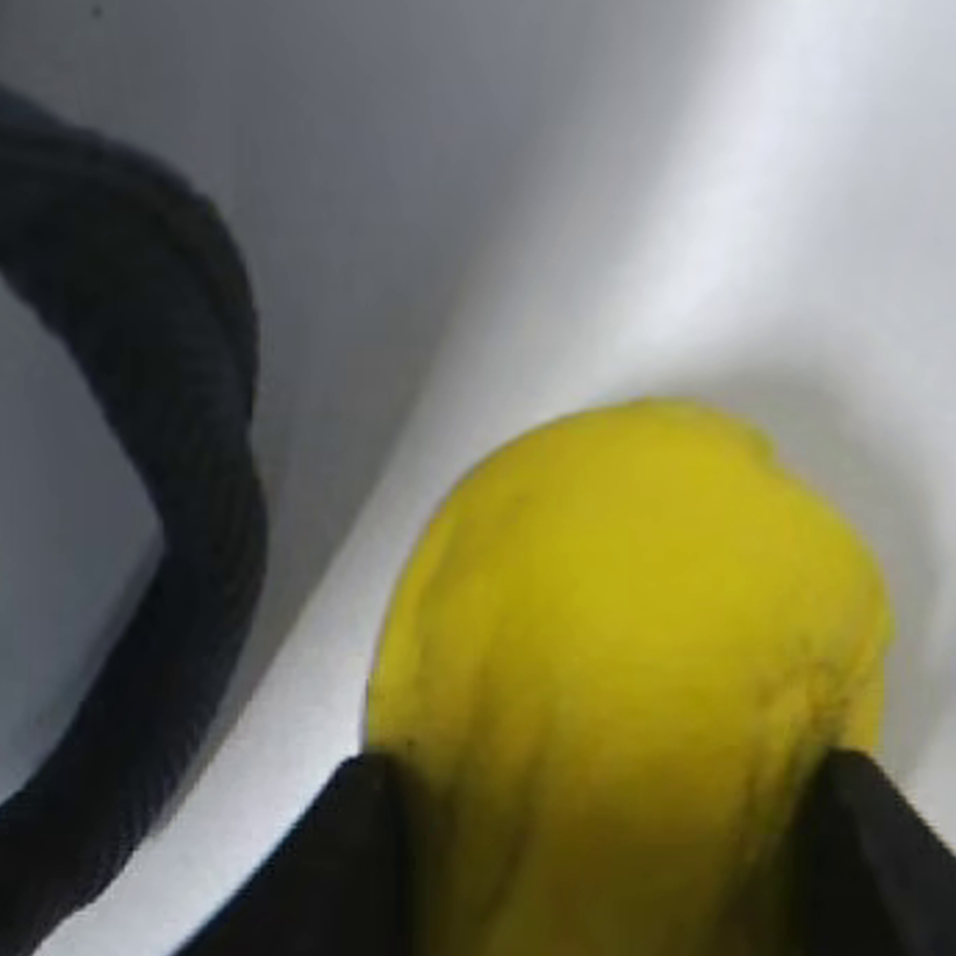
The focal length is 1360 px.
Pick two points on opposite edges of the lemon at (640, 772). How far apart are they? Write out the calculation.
Real span ≈ 3.9 cm
Edge pixels: (368, 688), (792, 819)
Span in the image = √((792 - 368)² + (819 - 688)²) = 444 px
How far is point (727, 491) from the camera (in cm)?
11.6
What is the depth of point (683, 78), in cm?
14.1
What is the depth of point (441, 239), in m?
0.151
